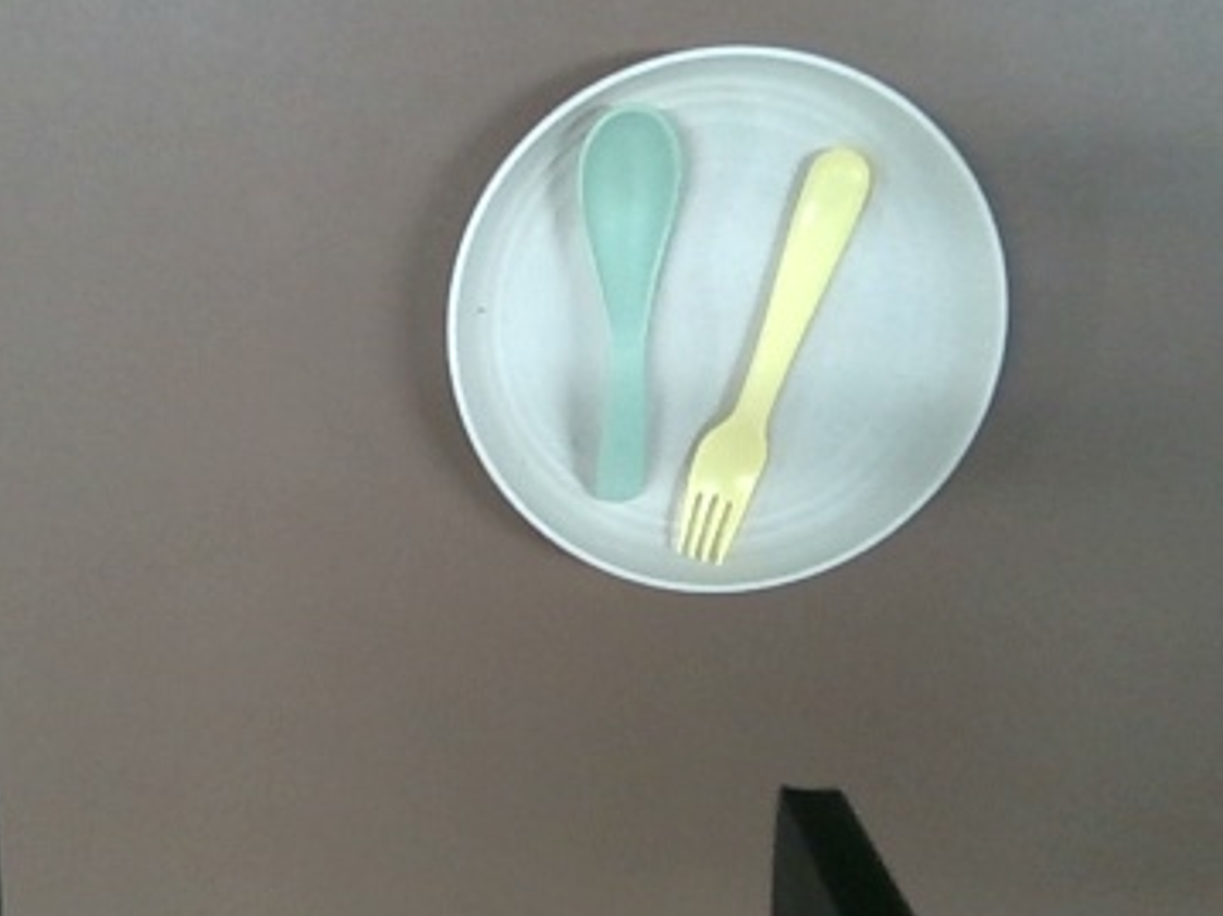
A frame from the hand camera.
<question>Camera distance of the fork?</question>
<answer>47.1 cm</answer>
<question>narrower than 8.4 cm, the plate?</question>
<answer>No</answer>
